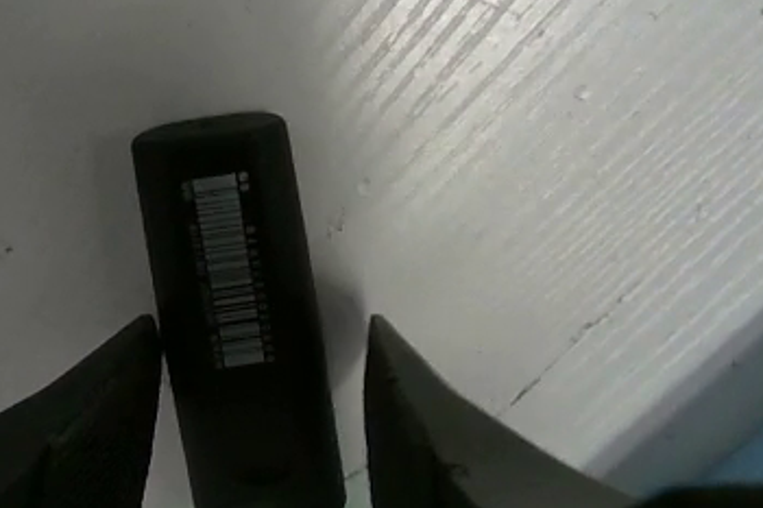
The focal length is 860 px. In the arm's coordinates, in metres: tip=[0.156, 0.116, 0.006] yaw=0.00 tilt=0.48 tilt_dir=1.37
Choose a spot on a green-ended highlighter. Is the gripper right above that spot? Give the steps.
Green-ended highlighter: pixel (216, 179)
Where the gripper would land: (256, 332)
Error right in the image ≈ -0.007 m
Error up in the image ≈ 0.032 m
Image right, in the arm's axes = (cos(yaw), sin(yaw)) = (cos(0.00), sin(0.00)) = (1.000, 0.000)
Image up, in the arm's axes = (-sin(yaw), cos(yaw)) = (0.000, 1.000)
Move = error right * image right + error up * image up = -0.007 * (1.000, 0.000) + 0.032 * (0.000, 1.000) = (-0.007, 0.032) m
Goal = tip + move = (0.156, 0.116) + (-0.007, 0.032) = (0.149, 0.148) m
Length of the move = sqrt((-0.007)^2 + 0.032^2) = 0.033 m
Lined up (within 0.02 m)? 0.033 >= 0.02, so no
